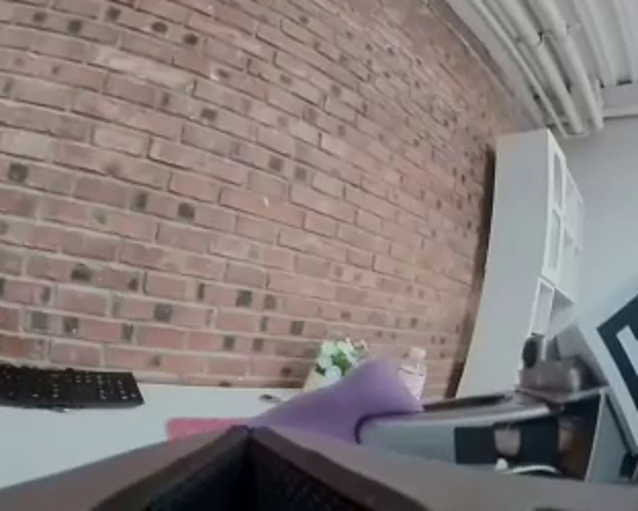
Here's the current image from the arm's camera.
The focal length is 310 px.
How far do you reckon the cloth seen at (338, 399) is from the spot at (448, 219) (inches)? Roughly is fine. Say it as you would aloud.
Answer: Fifty inches.
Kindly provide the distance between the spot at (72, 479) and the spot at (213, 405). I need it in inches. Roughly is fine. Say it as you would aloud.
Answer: Twenty-four inches.
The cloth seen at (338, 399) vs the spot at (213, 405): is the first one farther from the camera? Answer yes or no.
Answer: No.
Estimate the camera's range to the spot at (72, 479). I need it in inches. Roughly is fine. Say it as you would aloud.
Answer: Two inches.
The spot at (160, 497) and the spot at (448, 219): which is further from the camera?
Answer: The spot at (448, 219).
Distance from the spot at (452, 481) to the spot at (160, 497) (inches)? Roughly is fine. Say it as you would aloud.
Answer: Three inches.
